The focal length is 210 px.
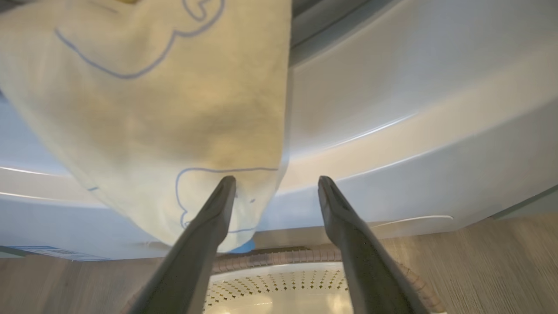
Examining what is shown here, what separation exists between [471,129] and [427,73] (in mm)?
48

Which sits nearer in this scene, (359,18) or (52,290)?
(359,18)

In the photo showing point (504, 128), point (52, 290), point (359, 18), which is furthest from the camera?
point (52, 290)

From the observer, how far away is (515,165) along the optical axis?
5.87 inches

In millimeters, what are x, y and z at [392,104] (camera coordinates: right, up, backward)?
(57, 25, -106)

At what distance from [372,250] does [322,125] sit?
7.2cm

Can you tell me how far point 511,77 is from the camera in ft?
0.289

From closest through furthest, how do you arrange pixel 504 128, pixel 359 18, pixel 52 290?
1. pixel 359 18
2. pixel 504 128
3. pixel 52 290

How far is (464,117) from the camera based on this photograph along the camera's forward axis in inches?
4.18

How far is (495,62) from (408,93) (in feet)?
0.114

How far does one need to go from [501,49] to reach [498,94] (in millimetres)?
25

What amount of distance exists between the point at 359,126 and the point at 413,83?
32 millimetres

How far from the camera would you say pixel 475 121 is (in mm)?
107

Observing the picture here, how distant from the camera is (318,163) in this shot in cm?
13.7

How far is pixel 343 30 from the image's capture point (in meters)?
0.083

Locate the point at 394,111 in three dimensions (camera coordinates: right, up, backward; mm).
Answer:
(61, 21, -109)

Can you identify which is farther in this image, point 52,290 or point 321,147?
point 52,290

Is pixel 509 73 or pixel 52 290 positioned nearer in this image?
pixel 509 73

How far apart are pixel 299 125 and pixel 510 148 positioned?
14.0cm

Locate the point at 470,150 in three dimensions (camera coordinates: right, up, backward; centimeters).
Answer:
(11.9, 0.2, -12.7)

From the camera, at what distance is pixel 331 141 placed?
0.417ft

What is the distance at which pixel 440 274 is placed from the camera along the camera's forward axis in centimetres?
31.0

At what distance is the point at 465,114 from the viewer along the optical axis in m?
0.105
